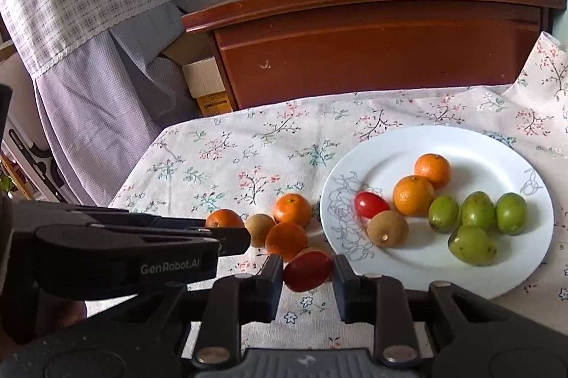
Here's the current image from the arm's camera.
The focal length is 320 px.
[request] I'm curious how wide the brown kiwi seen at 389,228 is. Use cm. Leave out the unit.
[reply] 3.1
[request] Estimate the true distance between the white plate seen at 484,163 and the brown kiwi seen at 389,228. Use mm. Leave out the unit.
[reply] 137
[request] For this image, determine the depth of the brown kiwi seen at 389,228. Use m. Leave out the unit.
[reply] 0.222
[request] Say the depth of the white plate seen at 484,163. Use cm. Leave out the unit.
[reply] 27.6
